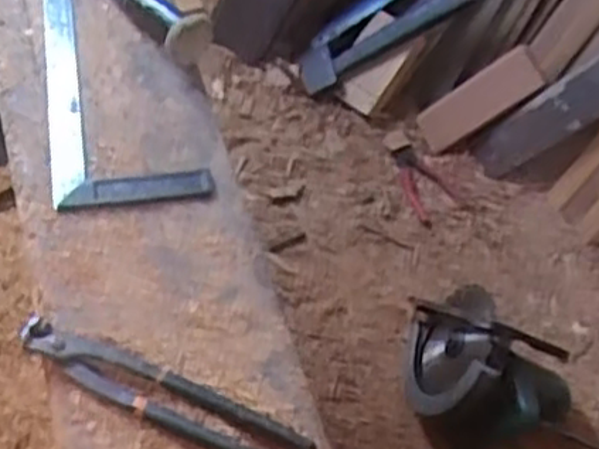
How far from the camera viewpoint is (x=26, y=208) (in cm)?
72.7

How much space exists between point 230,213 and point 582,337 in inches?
33.91

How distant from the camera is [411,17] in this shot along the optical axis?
5.039 feet

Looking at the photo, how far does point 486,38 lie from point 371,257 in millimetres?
445

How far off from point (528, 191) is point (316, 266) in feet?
1.277

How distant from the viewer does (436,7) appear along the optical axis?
153.4cm

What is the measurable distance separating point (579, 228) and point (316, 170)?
17.16 inches

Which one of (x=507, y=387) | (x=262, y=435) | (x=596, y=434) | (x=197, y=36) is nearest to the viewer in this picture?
(x=262, y=435)

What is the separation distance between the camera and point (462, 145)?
5.202 feet

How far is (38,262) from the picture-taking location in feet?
2.285

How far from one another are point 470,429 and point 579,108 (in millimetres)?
555

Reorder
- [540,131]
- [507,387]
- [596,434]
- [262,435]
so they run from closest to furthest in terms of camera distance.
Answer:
[262,435]
[507,387]
[596,434]
[540,131]

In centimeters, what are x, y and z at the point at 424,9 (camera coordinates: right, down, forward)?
(20.3, -35.4, 153.7)

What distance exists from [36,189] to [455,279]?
0.864 m

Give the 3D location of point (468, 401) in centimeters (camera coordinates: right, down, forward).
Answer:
(20.7, 21.9, 117.6)

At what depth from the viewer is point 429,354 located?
1.303m

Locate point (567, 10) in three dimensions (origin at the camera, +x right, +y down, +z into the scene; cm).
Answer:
(43.1, -34.7, 153.3)

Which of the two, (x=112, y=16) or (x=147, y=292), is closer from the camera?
(x=147, y=292)

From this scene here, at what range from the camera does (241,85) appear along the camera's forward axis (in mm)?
1551

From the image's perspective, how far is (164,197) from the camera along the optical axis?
74.7 cm

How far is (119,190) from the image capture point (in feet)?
2.428

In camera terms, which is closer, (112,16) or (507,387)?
(112,16)

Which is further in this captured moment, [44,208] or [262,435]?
[44,208]
